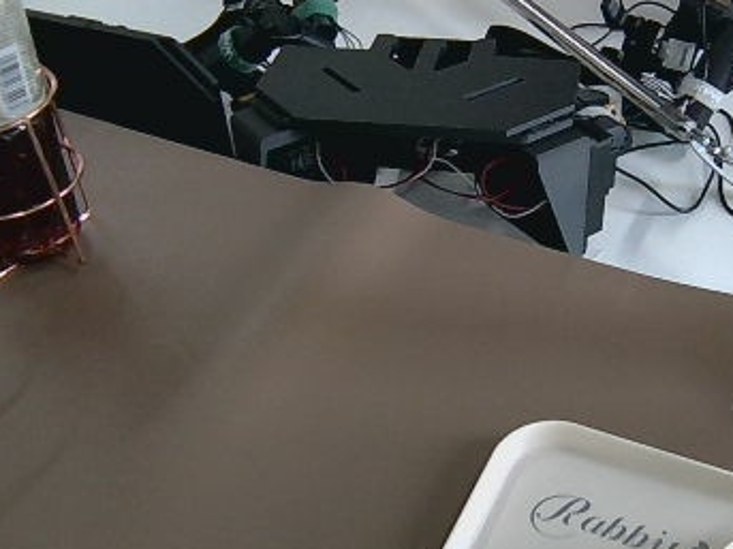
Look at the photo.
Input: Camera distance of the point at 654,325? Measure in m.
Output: About 0.575 m from the camera.
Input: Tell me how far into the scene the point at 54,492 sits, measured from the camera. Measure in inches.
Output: About 21.0 in from the camera.
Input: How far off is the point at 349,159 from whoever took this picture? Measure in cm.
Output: The depth is 77.1 cm.
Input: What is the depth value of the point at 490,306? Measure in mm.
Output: The camera is 602 mm from the point at 490,306.
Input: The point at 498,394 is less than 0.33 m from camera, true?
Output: no
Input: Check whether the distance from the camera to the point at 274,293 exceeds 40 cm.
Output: yes
